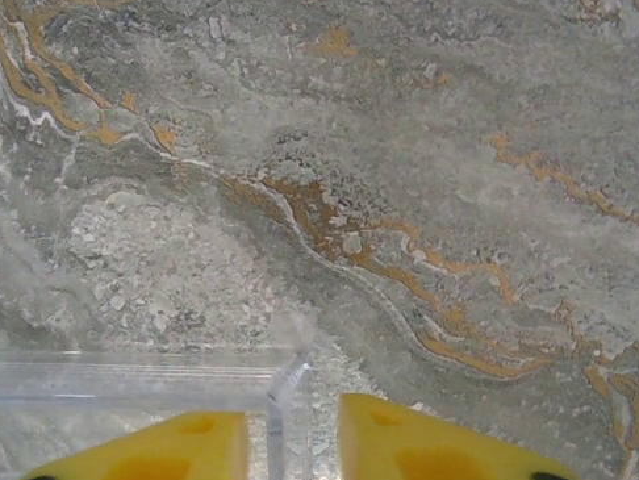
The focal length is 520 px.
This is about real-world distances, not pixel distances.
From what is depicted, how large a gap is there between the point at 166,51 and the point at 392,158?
0.204 feet

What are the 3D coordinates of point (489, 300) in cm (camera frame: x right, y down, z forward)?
(4.4, 1.5, 13.5)

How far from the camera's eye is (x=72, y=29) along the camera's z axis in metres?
0.12

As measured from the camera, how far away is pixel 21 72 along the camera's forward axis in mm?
125

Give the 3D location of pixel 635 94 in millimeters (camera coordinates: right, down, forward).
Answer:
(75, -35, 125)

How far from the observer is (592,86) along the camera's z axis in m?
0.12

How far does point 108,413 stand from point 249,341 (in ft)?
0.15

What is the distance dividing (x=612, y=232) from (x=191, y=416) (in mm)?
110

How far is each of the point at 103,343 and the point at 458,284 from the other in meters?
0.10

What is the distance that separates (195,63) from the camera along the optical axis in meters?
0.12

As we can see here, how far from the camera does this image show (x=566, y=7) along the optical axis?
122 mm

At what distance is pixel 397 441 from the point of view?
0.07 m

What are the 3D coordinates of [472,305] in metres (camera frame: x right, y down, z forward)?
(0.039, 0.017, 0.135)

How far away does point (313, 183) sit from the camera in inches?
5.11

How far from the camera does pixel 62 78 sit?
125 mm

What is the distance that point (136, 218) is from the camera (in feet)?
0.43

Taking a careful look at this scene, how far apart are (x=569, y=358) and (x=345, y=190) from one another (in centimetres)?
7.3
